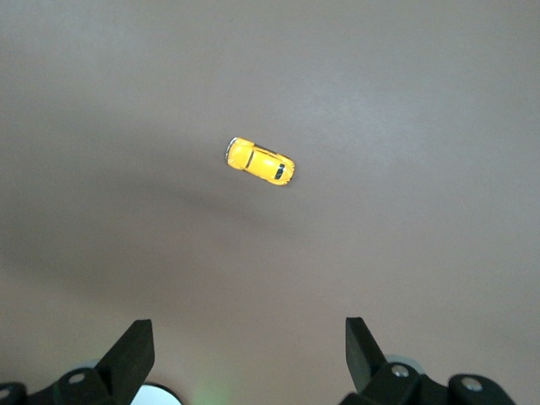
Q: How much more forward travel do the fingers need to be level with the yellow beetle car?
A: 34.2 centimeters
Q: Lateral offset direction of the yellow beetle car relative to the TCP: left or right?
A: left
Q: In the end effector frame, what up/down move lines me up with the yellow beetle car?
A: up: 9.3 centimeters
